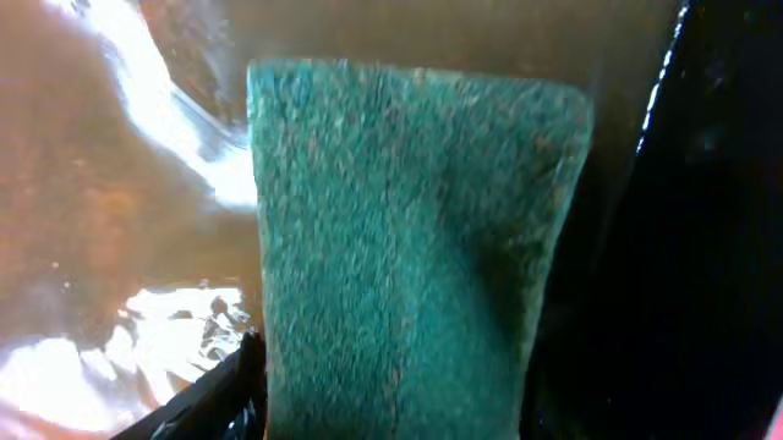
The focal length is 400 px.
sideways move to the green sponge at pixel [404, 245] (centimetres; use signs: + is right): 0.3
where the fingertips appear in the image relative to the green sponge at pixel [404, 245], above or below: below
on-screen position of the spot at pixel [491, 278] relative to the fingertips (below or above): above
